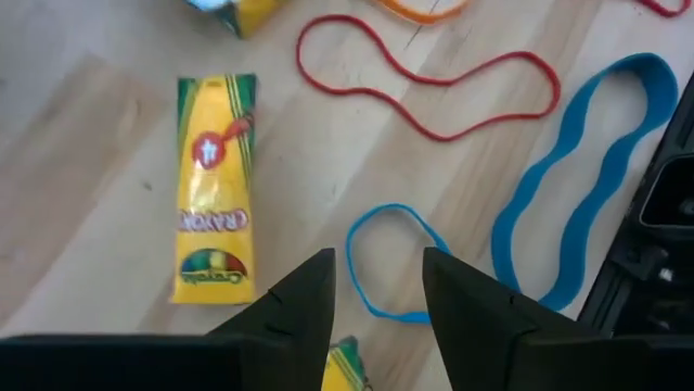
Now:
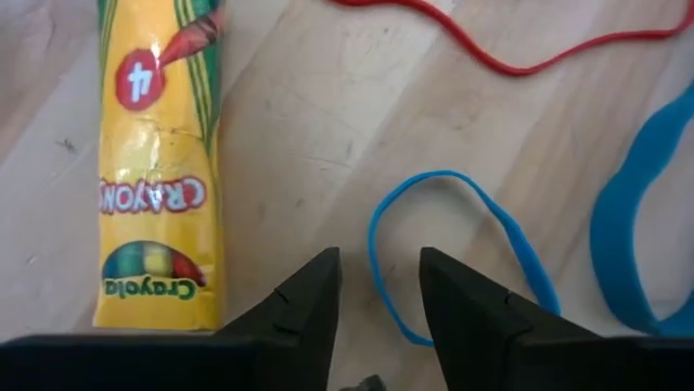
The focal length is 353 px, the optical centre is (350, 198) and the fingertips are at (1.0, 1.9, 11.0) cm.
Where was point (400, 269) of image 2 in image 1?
[366, 268]
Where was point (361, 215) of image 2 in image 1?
[341, 232]
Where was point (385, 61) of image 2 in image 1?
[357, 131]
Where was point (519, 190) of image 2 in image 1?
[445, 216]
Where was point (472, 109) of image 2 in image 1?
[414, 163]
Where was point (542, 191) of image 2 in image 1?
[459, 217]
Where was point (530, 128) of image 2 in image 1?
[452, 176]
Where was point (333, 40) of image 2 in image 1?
[323, 117]
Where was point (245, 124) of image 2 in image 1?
[267, 172]
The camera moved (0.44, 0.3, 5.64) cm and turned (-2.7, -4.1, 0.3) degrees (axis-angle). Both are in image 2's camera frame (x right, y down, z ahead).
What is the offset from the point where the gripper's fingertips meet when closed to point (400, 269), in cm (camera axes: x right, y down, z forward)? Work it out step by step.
Same point in image 1: (366, 268)
Lens distortion: small
With the camera's turn undone = (366, 268) rotated by (2.7, 4.1, -0.3) degrees = (392, 251)
Parallax in y = 251 - 269 = -18 px
Pixels from centre = 251 - 198 = 53 px
Depth = (focal length * move down - pixels from centre * move ahead) / parallax = (353 * 0.3 - 53 * 5.64) / (-18) = (105.9 - 298.92) / (-18) = -193.02 / (-18) = 10.7 cm
Right of the camera = (x - centre x) * depth / focal length = (400 - 350) * 10.7 / 353 = 1.5 cm
Down from the camera = (y - centre y) * depth / focal length = (269 - 198) * 10.7 / 353 = 2.2 cm
Offset = (right, down, depth) - fingertips = (1.5, 2.2, 10.7) - (1.0, 1.9, 11.0) = (0.5, 0.3, -0.3) cm
Is that point where the fingertips would close? yes
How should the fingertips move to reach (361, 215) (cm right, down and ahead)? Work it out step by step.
Same point in image 1: (341, 232)
Lens distortion: small
With the camera's turn undone = (341, 232) rotated by (2.7, 4.1, -0.3) degrees = (366, 215)
Parallax in x = 366 - 361 = 5 px, too small to triangulate
Depth ≈ 10.7 cm
Right of the camera = (x - centre x) * depth / focal length = (361 - 350) * 10.7 / 353 = 0.3 cm
Down from the camera = (y - centre y) * depth / focal length = (215 - 198) * 10.7 / 353 = 0.5 cm
Offset = (right, down, depth) - fingertips = (0.3, 0.5, 10.7) - (1.0, 1.9, 11.0) = (-0.7, -1.4, -0.3) cm
Is that point where the fingertips would close? maybe
